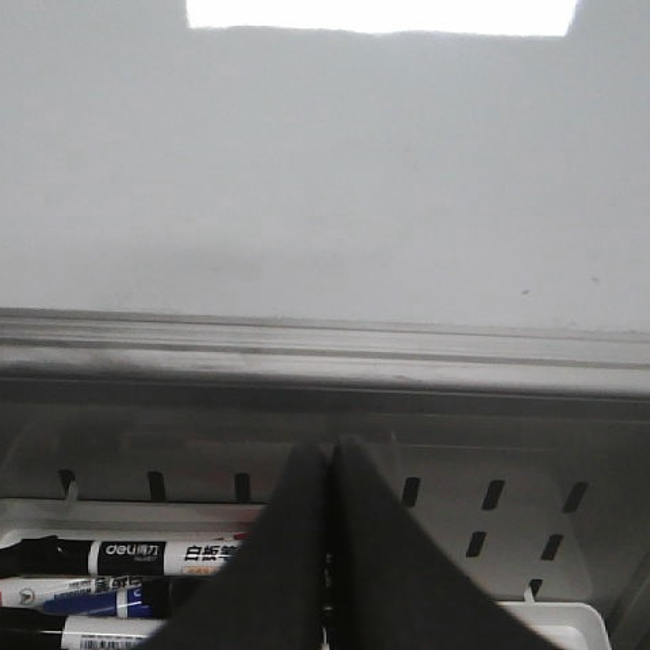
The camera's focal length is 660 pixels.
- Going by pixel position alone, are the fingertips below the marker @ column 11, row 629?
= no
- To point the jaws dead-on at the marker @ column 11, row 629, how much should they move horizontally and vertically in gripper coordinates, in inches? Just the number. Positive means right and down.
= -5.1, 5.7
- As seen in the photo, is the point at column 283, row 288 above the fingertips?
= yes
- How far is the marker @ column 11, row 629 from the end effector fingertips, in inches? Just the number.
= 8.8
